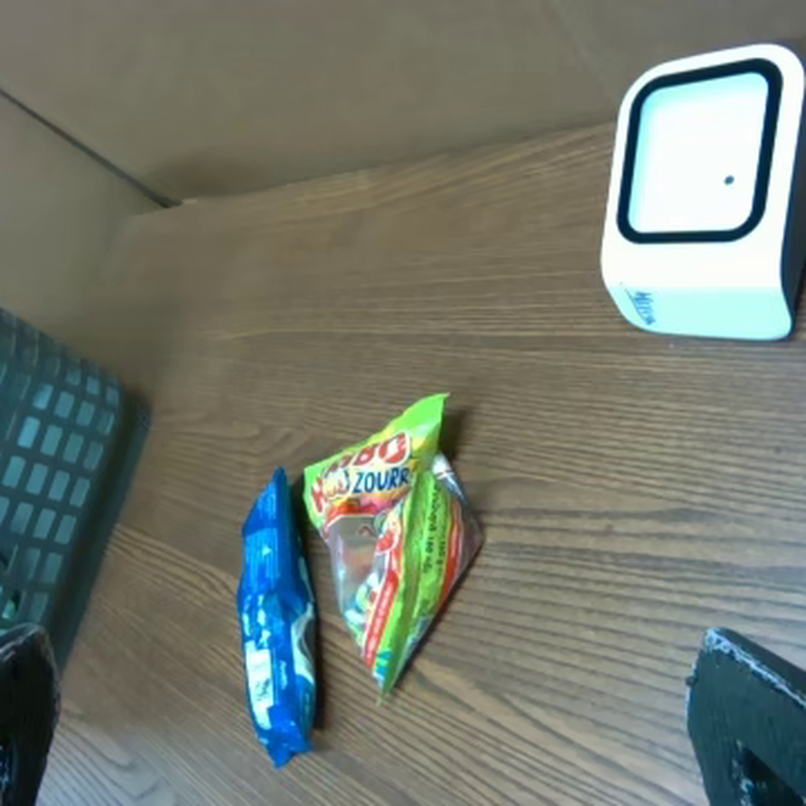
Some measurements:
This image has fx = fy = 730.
The distance from the camera to the blue wrapper is 0.485m.
Relative to my fingers, the blue wrapper is on my left.
